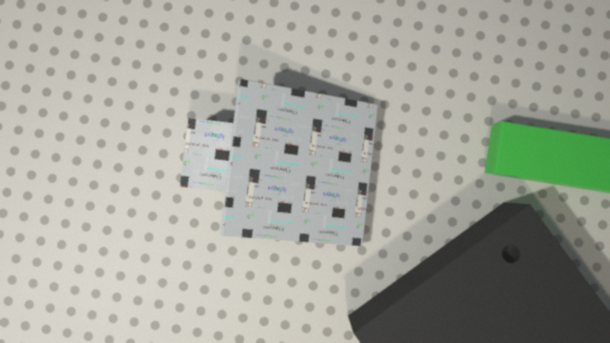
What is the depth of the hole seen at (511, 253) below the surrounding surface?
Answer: 1 centimeter
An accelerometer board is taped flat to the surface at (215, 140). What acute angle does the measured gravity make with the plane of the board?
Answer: 90 degrees
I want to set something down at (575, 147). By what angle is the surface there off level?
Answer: 0 degrees
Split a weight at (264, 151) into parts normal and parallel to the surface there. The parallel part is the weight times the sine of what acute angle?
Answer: 19 degrees
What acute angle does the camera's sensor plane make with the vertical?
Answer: 88 degrees
